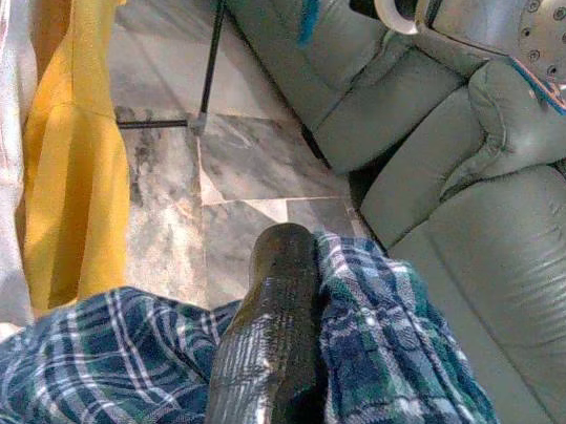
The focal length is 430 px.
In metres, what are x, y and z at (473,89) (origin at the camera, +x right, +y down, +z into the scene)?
(0.427, -0.274, 0.959)

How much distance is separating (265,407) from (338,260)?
2.9cm

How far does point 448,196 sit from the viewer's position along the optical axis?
1037 mm

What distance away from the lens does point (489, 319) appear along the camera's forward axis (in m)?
0.988

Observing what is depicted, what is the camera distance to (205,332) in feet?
0.339

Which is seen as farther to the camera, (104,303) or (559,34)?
(559,34)

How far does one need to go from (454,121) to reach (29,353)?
3.405 ft

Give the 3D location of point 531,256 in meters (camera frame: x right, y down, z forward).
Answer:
(0.537, 0.097, 0.912)

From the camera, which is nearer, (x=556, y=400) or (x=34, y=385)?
(x=34, y=385)

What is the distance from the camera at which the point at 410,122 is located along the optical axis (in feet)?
3.550

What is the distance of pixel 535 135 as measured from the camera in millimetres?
933

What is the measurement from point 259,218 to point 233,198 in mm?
84

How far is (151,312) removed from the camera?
0.111 metres

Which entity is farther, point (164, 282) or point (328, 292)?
point (164, 282)

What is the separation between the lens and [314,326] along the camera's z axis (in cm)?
6.4

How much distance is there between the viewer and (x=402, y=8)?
0.813 feet

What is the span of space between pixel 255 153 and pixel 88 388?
3.722 feet
